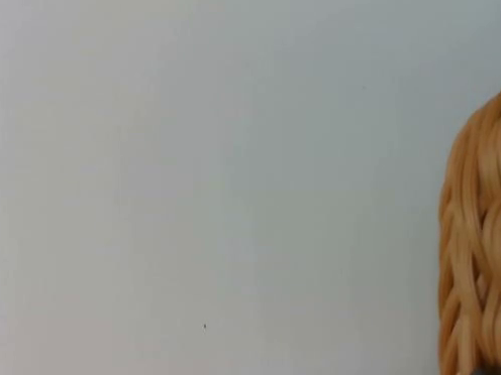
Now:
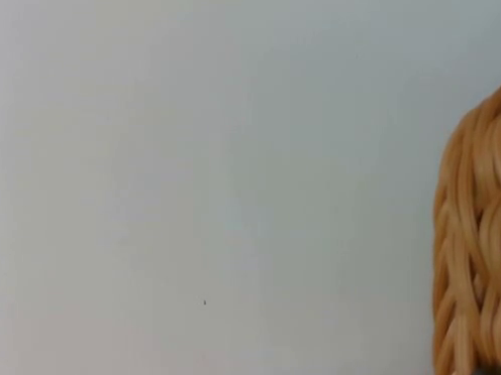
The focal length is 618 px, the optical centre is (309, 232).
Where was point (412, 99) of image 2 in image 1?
[417, 130]
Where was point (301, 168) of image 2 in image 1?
[307, 195]
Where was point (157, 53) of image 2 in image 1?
[170, 81]
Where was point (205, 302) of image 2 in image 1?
[210, 326]
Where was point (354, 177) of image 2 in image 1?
[358, 205]
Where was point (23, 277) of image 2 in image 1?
[32, 297]
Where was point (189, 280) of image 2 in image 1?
[194, 303]
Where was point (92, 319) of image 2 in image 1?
[98, 339]
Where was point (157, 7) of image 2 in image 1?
[171, 36]
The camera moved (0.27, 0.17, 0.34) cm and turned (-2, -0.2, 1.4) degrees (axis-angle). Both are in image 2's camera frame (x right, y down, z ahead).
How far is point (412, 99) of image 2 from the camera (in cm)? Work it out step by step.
Same point in image 1: (417, 130)
Lens distortion: small
Without the rotation = (417, 130) rotated by (2, 0.2, -1.4) degrees = (417, 105)
Disparity in y = 105 - 99 = 6 px, too small to triangulate
Depth ≈ 24.6 cm
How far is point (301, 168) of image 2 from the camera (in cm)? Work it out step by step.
Same point in image 1: (307, 195)
Lens distortion: small
Without the rotation = (307, 195) rotated by (2, 0.2, -1.4) degrees = (308, 173)
Disparity in x = 308 - 301 = 7 px, too small to triangulate
Depth ≈ 22.6 cm
